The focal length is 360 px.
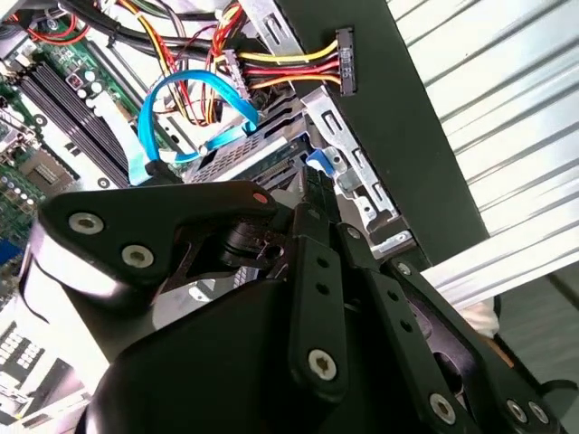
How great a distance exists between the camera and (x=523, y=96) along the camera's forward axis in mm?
330

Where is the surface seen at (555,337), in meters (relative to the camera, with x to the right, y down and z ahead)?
(1.055, 0.483, 1.395)

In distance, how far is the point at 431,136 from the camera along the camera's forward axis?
0.17 metres

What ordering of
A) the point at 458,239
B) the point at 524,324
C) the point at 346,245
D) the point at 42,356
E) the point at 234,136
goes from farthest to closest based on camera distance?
the point at 524,324 > the point at 42,356 > the point at 234,136 > the point at 458,239 > the point at 346,245

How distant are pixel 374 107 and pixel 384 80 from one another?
0.040ft

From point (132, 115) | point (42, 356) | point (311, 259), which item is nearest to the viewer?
point (311, 259)

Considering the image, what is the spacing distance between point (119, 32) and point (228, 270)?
0.732ft

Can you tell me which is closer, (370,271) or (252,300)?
(252,300)

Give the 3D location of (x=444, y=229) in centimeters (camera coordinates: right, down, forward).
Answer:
(8.5, 0.8, 19.4)

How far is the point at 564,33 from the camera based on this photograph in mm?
303

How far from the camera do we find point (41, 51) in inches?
11.27

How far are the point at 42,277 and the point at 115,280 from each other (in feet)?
0.05

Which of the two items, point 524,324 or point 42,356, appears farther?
point 524,324

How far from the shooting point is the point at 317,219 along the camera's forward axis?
0.12 m

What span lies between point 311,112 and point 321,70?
0.93 inches

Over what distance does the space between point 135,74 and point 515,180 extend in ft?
1.27

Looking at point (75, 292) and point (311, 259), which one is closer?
point (75, 292)

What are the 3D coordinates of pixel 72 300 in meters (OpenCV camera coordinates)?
(-0.041, 0.016, 0.067)

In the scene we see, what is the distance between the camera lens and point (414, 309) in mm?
110

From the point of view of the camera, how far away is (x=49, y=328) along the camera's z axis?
74mm

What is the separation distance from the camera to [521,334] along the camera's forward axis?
138.5cm

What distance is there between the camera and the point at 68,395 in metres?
0.29

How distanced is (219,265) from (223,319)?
0.127 ft
